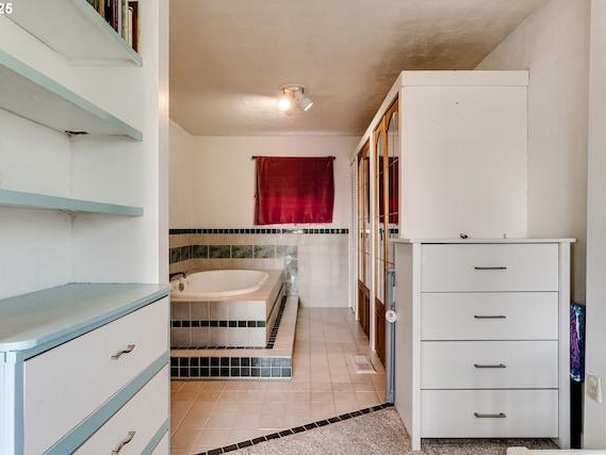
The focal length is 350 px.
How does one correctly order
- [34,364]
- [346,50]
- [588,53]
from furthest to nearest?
[346,50]
[588,53]
[34,364]

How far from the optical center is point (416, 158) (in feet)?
6.66

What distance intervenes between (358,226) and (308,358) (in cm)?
172

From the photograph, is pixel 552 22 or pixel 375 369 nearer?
pixel 552 22

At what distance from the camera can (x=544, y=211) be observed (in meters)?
1.88

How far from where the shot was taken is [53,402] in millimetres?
752

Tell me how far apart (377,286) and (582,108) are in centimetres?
180

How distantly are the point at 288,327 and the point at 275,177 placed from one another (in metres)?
2.07

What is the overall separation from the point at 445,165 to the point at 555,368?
44.7 inches

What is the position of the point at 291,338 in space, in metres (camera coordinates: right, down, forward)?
(-0.09, 0.87, 2.75)

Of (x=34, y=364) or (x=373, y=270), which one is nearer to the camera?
(x=34, y=364)

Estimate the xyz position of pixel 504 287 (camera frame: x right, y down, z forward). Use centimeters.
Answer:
(92, 27, 160)

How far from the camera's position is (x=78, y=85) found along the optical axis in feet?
4.76

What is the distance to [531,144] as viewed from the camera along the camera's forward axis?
197 cm

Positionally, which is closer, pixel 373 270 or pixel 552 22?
pixel 552 22

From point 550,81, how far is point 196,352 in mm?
2677

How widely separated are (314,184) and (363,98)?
147 centimetres

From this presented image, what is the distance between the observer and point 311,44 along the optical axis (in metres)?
2.22

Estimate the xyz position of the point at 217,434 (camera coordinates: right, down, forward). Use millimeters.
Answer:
(-427, 1037, 1764)

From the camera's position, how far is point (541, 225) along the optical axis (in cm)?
190

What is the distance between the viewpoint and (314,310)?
4359 millimetres

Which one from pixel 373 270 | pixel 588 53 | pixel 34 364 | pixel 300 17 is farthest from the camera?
pixel 373 270

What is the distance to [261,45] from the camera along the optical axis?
2.25 meters
